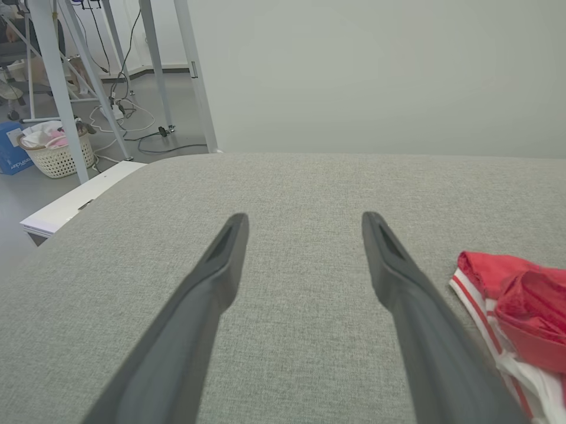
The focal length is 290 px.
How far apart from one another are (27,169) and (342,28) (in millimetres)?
1660

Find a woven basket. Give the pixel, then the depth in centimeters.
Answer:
(57, 155), 120.4 centimeters

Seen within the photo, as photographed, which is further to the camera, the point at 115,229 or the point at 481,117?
the point at 481,117

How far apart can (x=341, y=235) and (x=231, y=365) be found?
146 millimetres

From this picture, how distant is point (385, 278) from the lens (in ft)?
0.27

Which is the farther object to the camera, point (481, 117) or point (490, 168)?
point (481, 117)

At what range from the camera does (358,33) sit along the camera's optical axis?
51.9 cm

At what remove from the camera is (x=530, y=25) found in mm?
446

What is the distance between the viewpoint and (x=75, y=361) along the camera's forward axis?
0.682 feet

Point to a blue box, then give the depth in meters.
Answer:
(1, 148), 1.289 meters

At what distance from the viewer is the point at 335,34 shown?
52.9 centimetres

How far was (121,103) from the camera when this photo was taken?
6.812 ft

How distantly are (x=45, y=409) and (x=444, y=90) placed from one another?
699mm

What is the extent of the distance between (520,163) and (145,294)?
486 mm

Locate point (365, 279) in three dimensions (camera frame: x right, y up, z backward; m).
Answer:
(0.068, -0.055, -0.234)

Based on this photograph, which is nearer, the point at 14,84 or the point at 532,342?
the point at 532,342

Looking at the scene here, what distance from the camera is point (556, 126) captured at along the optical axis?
1.740 ft

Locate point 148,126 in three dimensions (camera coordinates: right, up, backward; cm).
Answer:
(-79.1, 50.6, -169.8)

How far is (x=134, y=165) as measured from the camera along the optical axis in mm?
913
